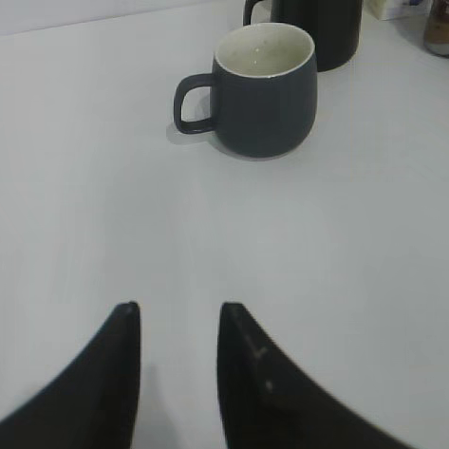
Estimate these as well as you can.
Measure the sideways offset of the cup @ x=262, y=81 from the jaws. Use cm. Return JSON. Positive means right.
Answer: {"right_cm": 6.8}
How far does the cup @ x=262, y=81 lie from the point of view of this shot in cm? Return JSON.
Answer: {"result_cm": 35.3}
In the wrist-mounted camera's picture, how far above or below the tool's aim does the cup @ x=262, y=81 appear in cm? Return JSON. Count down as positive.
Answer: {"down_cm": -4.1}
